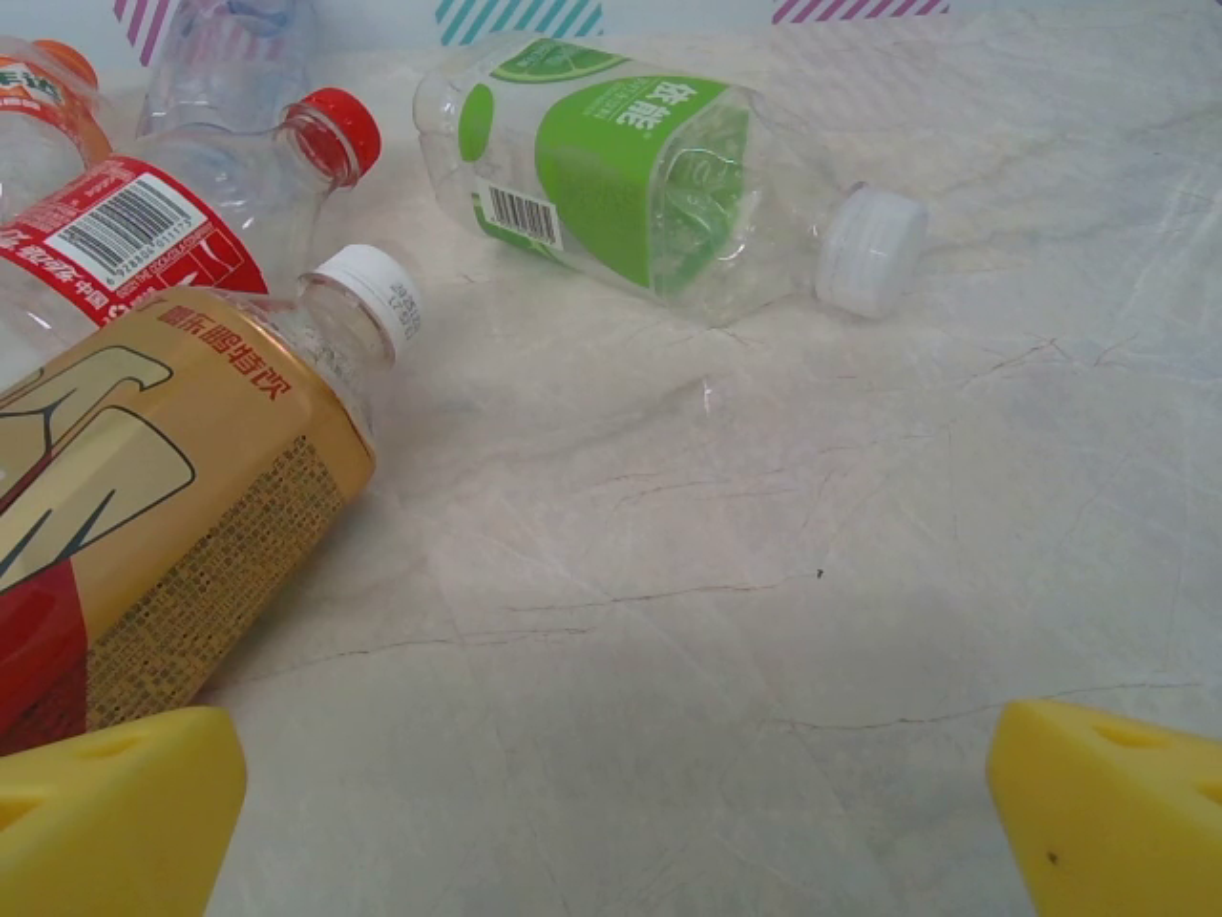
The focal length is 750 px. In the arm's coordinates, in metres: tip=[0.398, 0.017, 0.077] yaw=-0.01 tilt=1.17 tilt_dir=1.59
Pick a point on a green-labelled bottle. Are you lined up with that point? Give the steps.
Green-labelled bottle: at (650, 172)
Going straight down, the gripper lands at: (636, 867)
Gap right in the picture ≈ 0.011 m
Gap up in the picture ≈ 0.157 m
Picture right, in the arm's axes = (cos(yaw), sin(yaw)) = (cos(-0.01), sin(-0.01)) = (1.000, -0.010)
Picture up, in the arm's axes = (-sin(yaw), cos(yaw)) = (0.010, 1.000)
Move = gap right × picture right + gap up × picture up = 0.011 × (1.000, -0.010) + 0.157 × (0.010, 1.000) = (0.013, 0.157) m
New position = tip + move = (0.398, 0.017) + (0.013, 0.157) = (0.411, 0.174) m
Length of the move = √(0.013² + 0.157²) = 0.158 m
Lined up (within 0.02 m)? 0.158 ≥ 0.02, so no
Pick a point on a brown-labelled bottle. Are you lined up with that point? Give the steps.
Brown-labelled bottle: at (174, 518)
Going straight down, the gripper lands at: (636, 867)
Gap right in the picture ≈ -0.082 m
Gap up in the picture ≈ 0.049 m
Picture right, in the arm's axes = (cos(yaw), sin(yaw)) = (cos(-0.01), sin(-0.01)) = (1.000, -0.010)
Picture up, in the arm's axes = (-sin(yaw), cos(yaw)) = (0.010, 1.000)
Move = gap right × picture right + gap up × picture up = -0.082 × (1.000, -0.010) + 0.049 × (0.010, 1.000) = (-0.082, 0.050) m
New position = tip + move = (0.398, 0.017) + (-0.082, 0.050) = (0.316, 0.067) m
Length of the move = √((-0.082)² + 0.050²) = 0.096 m
Lined up (within 0.02 m)? 0.096 ≥ 0.02, so no
